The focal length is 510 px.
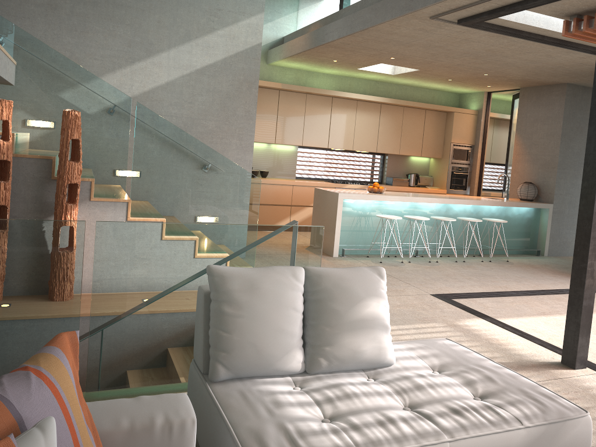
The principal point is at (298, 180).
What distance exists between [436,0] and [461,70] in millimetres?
3681

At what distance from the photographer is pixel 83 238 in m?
2.67

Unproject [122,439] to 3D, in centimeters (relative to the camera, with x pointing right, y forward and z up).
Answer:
(-52, 152, -77)

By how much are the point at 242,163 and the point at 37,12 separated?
2828 mm

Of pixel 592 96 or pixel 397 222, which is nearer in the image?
pixel 592 96

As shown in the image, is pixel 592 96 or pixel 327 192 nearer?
pixel 592 96

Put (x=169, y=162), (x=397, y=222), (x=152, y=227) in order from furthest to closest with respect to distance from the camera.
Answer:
(x=397, y=222), (x=169, y=162), (x=152, y=227)

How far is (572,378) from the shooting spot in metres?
3.62

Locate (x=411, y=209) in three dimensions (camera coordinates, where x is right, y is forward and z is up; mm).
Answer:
(1732, 7829, -449)

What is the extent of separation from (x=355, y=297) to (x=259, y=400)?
2.30ft

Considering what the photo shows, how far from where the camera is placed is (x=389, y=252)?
24.7 ft

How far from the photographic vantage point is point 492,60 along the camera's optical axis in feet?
24.0

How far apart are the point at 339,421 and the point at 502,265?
633 centimetres

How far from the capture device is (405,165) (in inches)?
421

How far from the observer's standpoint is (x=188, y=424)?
5.25 feet

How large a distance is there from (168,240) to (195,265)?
215 millimetres

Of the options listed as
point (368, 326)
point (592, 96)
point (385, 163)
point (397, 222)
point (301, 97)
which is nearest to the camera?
point (368, 326)

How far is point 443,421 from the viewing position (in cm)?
205

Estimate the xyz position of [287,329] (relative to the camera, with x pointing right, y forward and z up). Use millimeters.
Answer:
(-49, 2359, -685)

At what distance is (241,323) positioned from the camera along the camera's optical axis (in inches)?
89.4

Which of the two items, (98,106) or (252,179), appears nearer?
(98,106)

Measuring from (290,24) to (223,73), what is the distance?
11.6 ft

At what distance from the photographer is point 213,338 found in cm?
226
